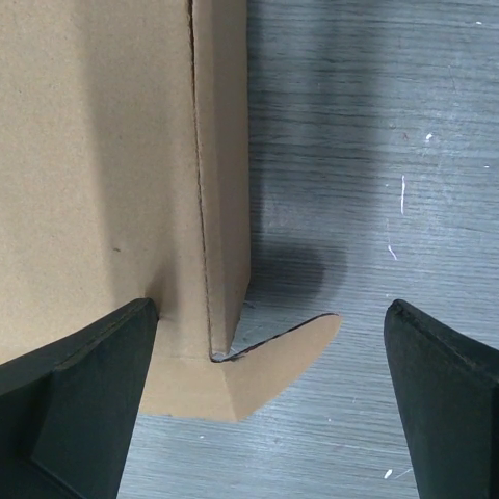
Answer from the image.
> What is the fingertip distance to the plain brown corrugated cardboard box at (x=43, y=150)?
~8.2 cm
